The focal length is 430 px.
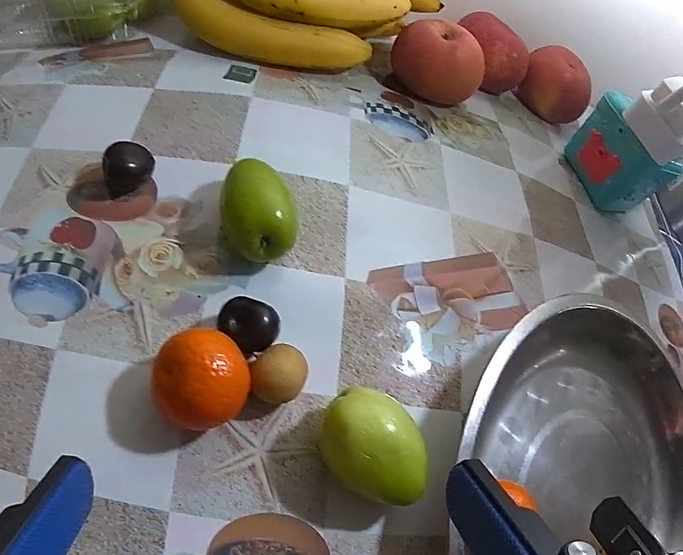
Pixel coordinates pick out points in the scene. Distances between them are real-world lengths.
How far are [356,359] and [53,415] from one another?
144 mm

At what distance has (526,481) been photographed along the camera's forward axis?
0.197 meters

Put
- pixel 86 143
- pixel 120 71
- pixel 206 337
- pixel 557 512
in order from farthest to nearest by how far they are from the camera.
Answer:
pixel 120 71 > pixel 86 143 > pixel 557 512 > pixel 206 337

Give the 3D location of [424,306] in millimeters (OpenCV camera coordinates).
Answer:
(45, 15, 226)

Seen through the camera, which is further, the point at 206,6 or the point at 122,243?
the point at 206,6

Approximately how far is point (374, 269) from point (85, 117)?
8.10 inches

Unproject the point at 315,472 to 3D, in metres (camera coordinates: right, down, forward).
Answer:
(-0.010, 0.084, 0.172)

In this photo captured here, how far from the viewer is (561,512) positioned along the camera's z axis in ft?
0.636

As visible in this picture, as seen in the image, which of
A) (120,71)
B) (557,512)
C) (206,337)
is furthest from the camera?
(120,71)

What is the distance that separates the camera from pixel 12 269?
0.562 ft

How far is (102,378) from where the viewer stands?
163mm

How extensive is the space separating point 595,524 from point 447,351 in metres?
0.117

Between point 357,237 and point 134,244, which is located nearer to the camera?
point 134,244

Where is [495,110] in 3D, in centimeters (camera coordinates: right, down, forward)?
(14.3, -15.2, 35.0)

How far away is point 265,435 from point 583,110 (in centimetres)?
41.0

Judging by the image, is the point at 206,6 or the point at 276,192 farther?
the point at 206,6

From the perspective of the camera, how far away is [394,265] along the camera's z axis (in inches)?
9.16

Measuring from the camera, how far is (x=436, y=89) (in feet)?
0.982

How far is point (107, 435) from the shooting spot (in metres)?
0.152

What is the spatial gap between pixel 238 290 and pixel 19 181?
0.501ft

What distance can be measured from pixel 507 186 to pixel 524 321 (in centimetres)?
13.2

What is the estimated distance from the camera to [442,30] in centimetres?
28.8

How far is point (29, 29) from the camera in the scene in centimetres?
26.5
